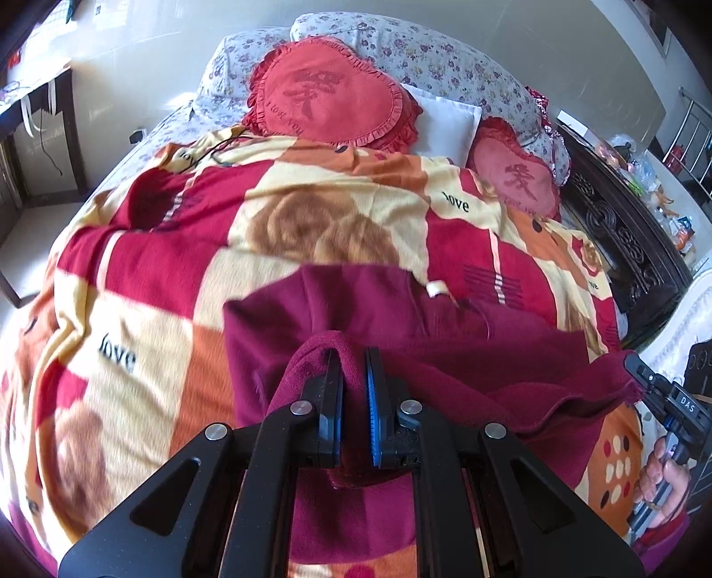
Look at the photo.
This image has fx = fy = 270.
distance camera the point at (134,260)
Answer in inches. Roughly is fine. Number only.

8

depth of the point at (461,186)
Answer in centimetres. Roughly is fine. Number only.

45

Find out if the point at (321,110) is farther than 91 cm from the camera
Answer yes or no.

No

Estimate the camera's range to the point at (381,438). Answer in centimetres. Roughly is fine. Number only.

7

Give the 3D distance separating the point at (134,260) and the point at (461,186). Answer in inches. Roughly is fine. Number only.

20

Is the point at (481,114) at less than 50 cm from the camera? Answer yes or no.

No

